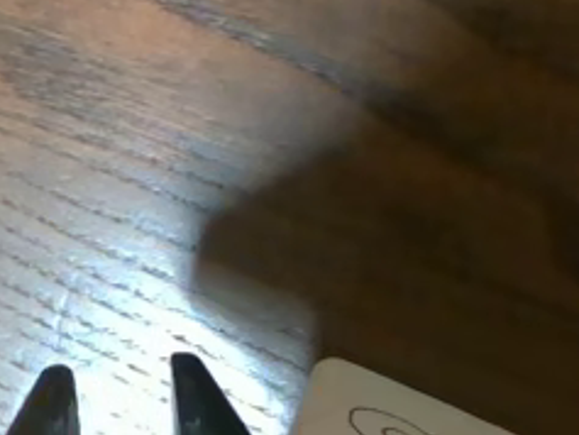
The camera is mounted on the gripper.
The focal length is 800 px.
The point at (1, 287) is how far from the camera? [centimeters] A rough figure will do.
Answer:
12 cm
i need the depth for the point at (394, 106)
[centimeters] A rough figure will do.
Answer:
11 cm
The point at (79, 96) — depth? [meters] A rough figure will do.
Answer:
0.12 m
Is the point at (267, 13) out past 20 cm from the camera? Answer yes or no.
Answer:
no
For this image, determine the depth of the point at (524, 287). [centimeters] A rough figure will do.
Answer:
11 cm
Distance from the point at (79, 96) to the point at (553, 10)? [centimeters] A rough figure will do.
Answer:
6 cm
